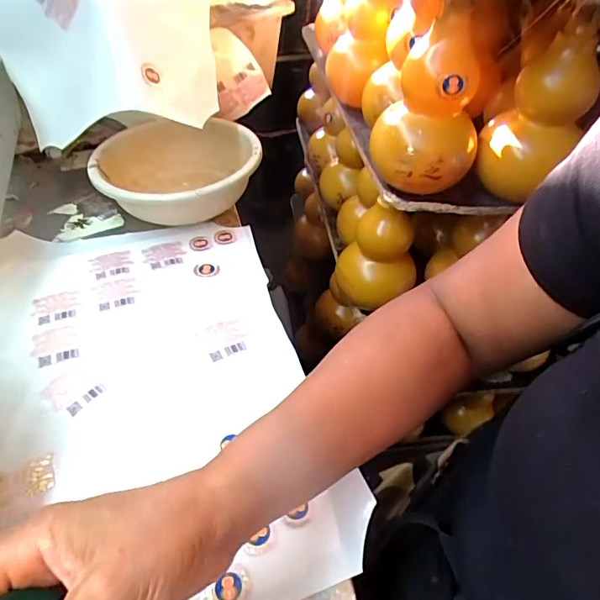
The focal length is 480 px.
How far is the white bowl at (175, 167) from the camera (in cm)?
57.7
